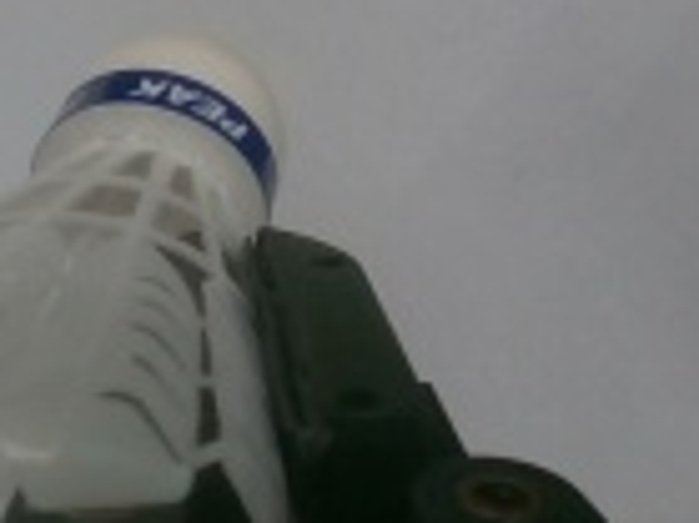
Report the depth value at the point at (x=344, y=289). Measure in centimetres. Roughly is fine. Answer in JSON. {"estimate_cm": 10}
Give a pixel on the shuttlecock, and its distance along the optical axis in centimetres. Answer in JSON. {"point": [72, 319], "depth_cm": 9}
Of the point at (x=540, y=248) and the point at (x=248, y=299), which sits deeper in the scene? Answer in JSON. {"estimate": "point at (x=540, y=248)"}
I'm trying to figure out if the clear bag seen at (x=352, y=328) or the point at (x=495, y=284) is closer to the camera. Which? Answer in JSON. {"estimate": null}
